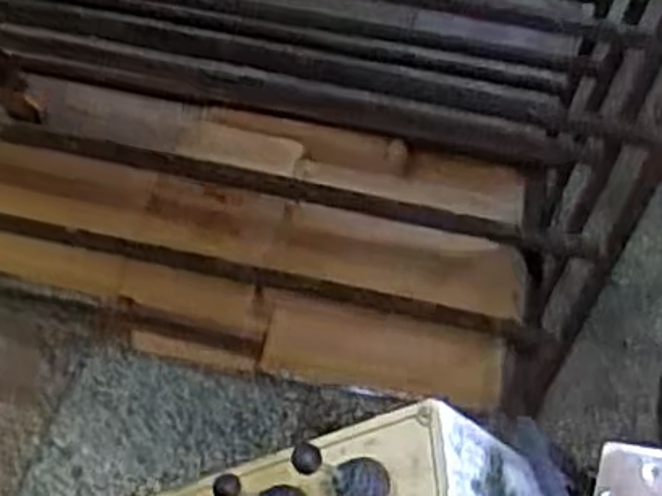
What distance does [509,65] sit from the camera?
1346 millimetres

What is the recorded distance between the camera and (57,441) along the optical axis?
1.523 m

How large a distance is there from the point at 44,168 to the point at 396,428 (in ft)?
3.696

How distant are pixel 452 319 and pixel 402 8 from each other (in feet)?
1.426

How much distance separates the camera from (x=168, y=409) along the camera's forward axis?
1.565m

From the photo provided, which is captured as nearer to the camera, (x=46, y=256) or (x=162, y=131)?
(x=46, y=256)

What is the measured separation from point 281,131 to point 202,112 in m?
0.169

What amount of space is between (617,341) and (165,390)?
755 millimetres

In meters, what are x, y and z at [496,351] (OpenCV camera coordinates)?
(0.251, 0.154, 1.455)

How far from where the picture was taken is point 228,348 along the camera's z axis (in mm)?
1575

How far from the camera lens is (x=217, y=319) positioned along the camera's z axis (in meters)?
1.565

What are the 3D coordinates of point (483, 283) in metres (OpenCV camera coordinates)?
(0.255, 0.057, 1.594)

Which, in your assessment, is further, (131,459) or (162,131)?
(162,131)

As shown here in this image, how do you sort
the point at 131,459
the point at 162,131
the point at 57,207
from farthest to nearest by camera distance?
the point at 162,131, the point at 57,207, the point at 131,459

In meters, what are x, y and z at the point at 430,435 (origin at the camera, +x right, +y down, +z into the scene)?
(0.073, 0.136, 0.709)

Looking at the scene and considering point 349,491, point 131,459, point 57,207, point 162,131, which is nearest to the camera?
point 349,491

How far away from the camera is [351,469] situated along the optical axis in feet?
2.295

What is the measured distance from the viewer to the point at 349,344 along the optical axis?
5.042 ft

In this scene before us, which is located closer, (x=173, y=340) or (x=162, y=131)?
(x=173, y=340)

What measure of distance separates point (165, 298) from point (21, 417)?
0.968ft

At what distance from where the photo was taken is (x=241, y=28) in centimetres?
143.9

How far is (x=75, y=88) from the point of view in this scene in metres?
1.883

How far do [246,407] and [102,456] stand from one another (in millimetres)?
239
